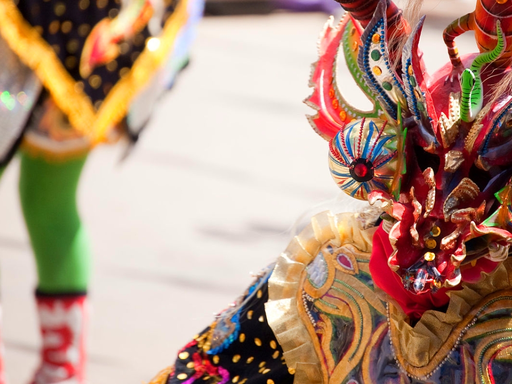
**Question:** Let me know the depth of the metallic gold ornament seen at (364, 157). I need it in metres. Tell me briefly.
**Answer:** 1.67 m or so.

**Question:** Looking at this photo, what's the depth of the green serpent figure seen at (475, 79) in metres? Answer in a sentence.
**Answer:** The camera is 1.63 m from the green serpent figure seen at (475, 79).

**Question:** Using depth, how far is the metallic gold ornament seen at (364, 157) from point (493, 145) in metres? Answer in a sentence.
**Answer:** It's about 0.18 m.

**Question:** What distance is the red fabric seen at (407, 296) from the camera at in metres? Tell me briefly.
**Answer:** Estimated at 1.76 m.

**Question:** Which sits further from the lens, point (1, 4) or point (355, 319)? Answer in a sentence.
**Answer:** It's point (1, 4).

**Question:** How far apart are the red fabric seen at (407, 296) and the green serpent figure seen at (475, 79) in real space, point to point in metres? Answer in a sentence.
**Answer:** That's roughly 0.34 m.

**Question:** Point (392, 95) from point (355, 319), distance in metres? Answer in a sentence.
**Answer:** That's roughly 0.36 m.

**Question:** From the camera, how far is point (392, 95) in metres? Tell me briefly.
**Answer:** Roughly 1.71 m.

